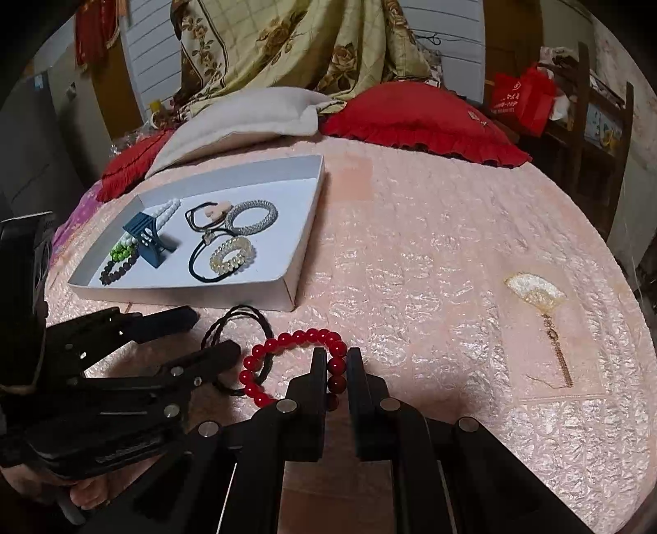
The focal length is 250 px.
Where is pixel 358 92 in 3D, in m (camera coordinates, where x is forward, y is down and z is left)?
(0.731, -0.752, -0.105)

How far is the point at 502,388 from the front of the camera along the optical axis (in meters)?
0.122

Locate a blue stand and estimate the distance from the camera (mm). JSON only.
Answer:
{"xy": [148, 238], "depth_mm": 215}

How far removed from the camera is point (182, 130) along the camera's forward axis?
0.415 metres

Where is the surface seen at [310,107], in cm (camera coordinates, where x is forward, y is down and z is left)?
(38.7, -35.2, 3.8)

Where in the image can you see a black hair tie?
(242, 325)

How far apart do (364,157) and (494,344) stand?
0.310 m

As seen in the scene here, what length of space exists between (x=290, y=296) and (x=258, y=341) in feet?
0.125

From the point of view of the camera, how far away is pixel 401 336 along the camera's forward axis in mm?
155

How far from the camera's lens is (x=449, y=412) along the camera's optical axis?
120 millimetres

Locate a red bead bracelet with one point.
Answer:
(288, 353)

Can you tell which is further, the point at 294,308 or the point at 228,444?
the point at 294,308

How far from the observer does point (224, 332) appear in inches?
6.74

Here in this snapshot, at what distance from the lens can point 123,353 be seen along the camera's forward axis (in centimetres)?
16.5

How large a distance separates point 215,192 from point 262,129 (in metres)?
0.158

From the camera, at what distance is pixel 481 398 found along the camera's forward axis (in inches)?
4.77

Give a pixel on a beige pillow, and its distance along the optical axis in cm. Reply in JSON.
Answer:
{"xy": [242, 119], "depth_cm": 37.0}

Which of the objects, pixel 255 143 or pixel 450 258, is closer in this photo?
pixel 450 258

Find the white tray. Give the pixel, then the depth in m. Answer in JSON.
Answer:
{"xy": [283, 284], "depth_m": 0.157}

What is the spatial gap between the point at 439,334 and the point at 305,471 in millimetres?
115

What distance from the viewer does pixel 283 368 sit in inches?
5.90

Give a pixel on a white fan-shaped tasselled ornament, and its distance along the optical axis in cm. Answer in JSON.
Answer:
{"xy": [537, 300], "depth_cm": 15.5}

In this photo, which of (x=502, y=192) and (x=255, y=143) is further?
(x=255, y=143)
